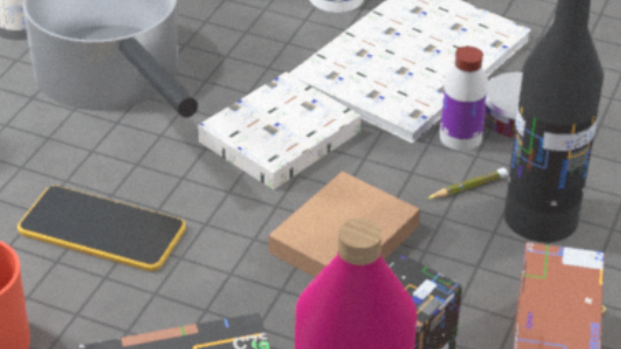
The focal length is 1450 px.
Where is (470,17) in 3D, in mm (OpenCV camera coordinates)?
(192, -189, 1733)

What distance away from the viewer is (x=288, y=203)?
1494 millimetres

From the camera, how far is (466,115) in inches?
60.35

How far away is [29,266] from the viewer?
1.42 m

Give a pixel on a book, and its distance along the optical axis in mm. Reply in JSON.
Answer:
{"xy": [407, 58], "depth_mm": 1667}

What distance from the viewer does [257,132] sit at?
1544 millimetres

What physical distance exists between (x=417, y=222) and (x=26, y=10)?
50.2 centimetres

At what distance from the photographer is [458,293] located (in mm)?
1238

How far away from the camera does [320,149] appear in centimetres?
154.0

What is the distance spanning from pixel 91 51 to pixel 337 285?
630 mm

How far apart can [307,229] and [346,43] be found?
33.5cm

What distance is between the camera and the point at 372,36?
1.70 m

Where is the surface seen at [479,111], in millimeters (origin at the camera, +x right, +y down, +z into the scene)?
(179, -67, 1535)

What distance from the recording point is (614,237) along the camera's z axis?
1462 mm

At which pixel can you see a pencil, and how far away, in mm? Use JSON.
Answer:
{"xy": [470, 184], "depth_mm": 1509}
